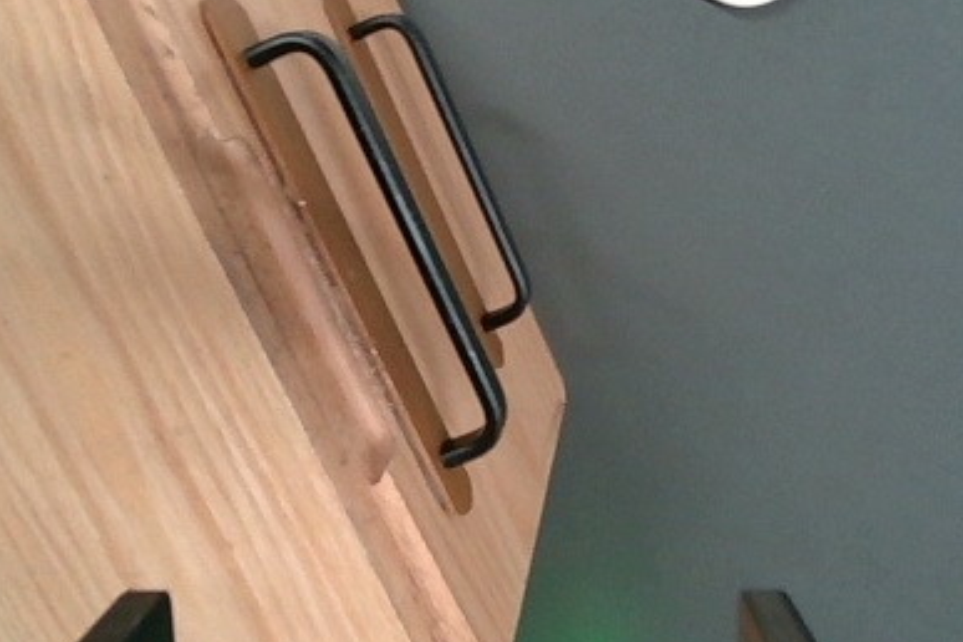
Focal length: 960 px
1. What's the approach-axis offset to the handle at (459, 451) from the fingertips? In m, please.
Roughly 0.202 meters ahead of the tips.
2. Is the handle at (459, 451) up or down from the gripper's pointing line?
Go down.
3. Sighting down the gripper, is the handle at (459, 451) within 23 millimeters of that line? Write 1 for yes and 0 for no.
0
